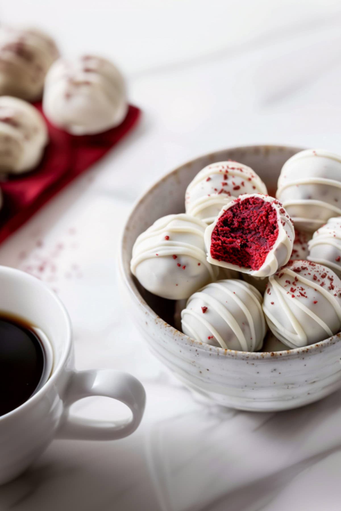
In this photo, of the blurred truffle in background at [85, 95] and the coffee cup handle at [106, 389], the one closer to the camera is the coffee cup handle.
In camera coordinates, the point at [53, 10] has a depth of 62.7 cm.
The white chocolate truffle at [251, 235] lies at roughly 31.2 cm from the camera.
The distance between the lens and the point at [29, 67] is 49.4 cm.
